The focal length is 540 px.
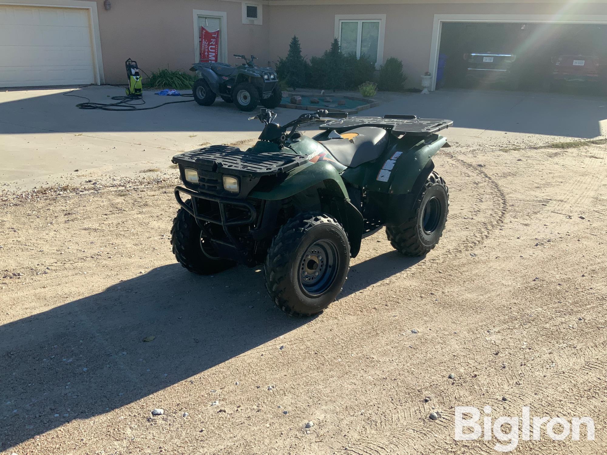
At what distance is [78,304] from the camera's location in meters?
4.39

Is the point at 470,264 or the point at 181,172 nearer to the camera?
the point at 181,172

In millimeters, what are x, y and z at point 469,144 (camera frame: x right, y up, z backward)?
(3291, 1650, -10664)

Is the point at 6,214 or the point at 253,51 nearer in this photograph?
the point at 6,214

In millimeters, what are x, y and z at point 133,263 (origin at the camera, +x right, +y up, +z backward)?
(-1639, -347, -5188)

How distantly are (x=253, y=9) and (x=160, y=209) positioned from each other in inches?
641

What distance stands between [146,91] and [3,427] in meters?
14.6

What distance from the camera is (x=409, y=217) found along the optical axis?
16.6ft

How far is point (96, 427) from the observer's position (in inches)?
118

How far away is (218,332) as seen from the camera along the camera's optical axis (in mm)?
4031

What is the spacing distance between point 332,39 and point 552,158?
41.5ft

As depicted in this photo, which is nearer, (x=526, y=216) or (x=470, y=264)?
(x=470, y=264)

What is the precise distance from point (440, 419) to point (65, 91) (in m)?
14.9

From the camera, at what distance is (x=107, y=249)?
5449 millimetres

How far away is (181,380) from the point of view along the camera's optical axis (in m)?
3.45

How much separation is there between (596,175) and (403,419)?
694cm

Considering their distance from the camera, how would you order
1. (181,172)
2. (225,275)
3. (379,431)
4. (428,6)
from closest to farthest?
(379,431)
(181,172)
(225,275)
(428,6)

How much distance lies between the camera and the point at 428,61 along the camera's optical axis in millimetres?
19000

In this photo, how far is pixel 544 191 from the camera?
759 cm

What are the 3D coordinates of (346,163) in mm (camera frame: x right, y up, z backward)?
(372, 563, -4699)

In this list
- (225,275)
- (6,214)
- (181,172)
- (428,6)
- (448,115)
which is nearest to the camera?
(181,172)

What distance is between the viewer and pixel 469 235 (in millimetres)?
6055

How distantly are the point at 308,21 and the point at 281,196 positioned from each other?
18.3 metres
